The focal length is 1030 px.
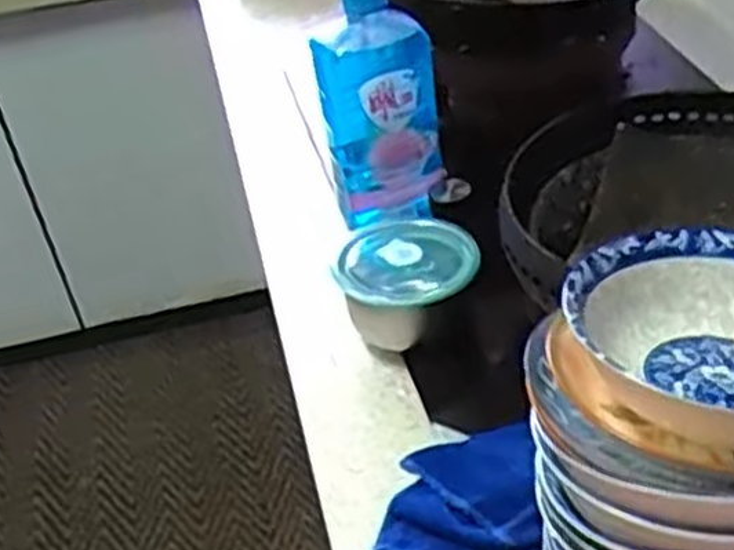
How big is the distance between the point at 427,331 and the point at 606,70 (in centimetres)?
41.9

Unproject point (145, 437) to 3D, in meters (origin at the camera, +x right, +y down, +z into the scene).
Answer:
(-0.382, 0.285, 1.830)

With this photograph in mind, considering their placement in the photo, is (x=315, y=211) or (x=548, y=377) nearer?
(x=548, y=377)

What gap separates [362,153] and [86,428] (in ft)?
3.674

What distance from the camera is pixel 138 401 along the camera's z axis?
189.1 cm

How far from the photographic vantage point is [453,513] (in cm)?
66.6

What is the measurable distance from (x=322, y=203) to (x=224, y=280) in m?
0.447

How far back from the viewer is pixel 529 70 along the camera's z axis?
3.485 feet

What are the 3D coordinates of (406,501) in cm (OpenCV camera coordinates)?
(2.7, 15.3, 68.9)

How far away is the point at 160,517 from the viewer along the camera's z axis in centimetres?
170.9

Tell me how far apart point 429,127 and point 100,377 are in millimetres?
1217

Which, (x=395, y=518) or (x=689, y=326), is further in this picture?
(x=395, y=518)

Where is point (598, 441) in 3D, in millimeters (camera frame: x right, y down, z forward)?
(115, 83, 501)

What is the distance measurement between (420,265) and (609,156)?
202 mm

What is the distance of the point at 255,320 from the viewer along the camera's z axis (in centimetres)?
195.5

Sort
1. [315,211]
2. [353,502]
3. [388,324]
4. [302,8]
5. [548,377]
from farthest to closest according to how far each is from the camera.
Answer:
[315,211], [302,8], [388,324], [353,502], [548,377]

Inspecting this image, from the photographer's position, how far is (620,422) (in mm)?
505

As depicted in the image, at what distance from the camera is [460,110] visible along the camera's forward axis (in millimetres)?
1076

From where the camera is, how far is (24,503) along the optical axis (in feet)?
5.868

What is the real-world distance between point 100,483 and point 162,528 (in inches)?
6.15

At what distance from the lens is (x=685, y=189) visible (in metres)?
0.856

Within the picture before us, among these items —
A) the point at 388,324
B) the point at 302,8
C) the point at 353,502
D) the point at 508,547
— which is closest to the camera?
the point at 508,547

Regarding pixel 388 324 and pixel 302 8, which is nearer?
pixel 388 324
